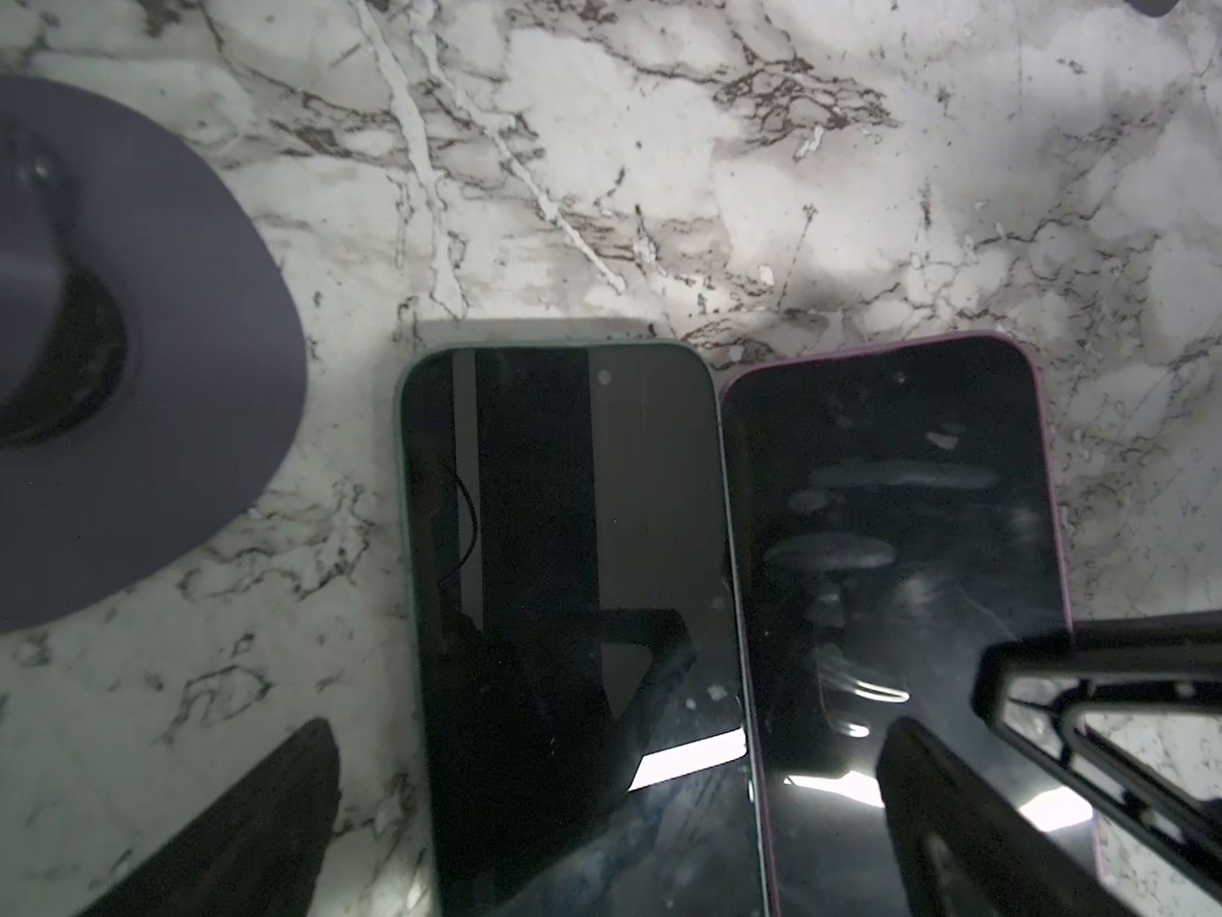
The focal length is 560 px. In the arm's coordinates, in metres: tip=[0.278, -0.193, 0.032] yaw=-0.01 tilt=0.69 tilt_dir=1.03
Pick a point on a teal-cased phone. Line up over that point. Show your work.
Teal-cased phone: at (563, 570)
Spot straight below the gripper: (564, 718)
Offset right in the picture ≈ -0.001 m
Offset up in the picture ≈ 0.027 m
Picture right, in the arm's axes = (cos(yaw), sin(yaw)) = (cos(-0.01), sin(-0.01)) = (1.000, -0.010)
Picture up, in the arm's axes = (-sin(yaw), cos(yaw)) = (0.010, 1.000)
Move = offset right × picture right + offset up × picture up = -0.001 × (1.000, -0.010) + 0.027 × (0.010, 1.000) = (-0.001, 0.027) m
Target = tip + move = (0.278, -0.193) + (-0.001, 0.027) = (0.277, -0.166) m
Distance to move = √((-0.001)² + 0.027²) = 0.027 m
Lined up before moving (within 0.02 m)? 0.027 ≥ 0.02, so no
